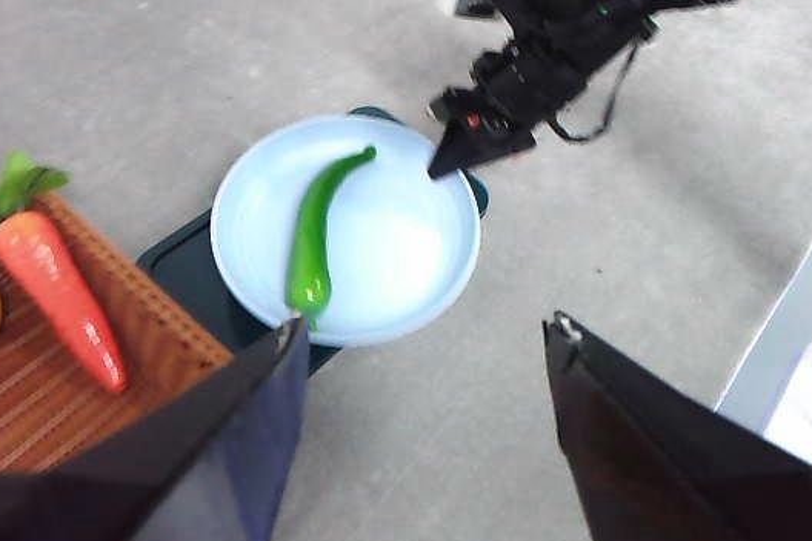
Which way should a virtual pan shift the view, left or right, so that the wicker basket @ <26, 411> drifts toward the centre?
left
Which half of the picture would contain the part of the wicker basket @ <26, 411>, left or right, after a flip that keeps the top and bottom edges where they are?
right
